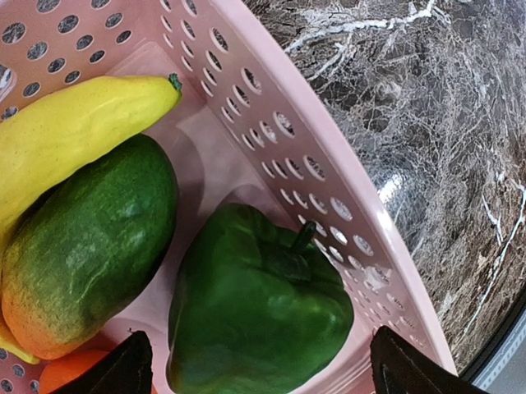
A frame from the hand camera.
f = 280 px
Prompt: Discarding the one that sits lower in the picture, which of the yellow banana or the green pepper seen at column 255, row 304 is kept?
Response: the yellow banana

Prompt: Of the two sideways gaps around the yellow banana, is the gap to the left border the smaller one?
Response: yes

Prompt: If someone looks at a mirrored copy of this photo, which side, right or left, should they search for the yellow banana?
Response: right

Prompt: Exchanging the green pepper seen at column 255, row 304 with the green-orange fruit seen at column 82, row 246, does the green-orange fruit seen at column 82, row 246 travel toward the image's left or right side?
Response: right

Prompt: Calling sorted(objects, key=lambda o: o.y) on pixel coordinates with y pointing down, which is first, the green-orange fruit seen at column 82, row 246 or the yellow banana?
Response: the yellow banana

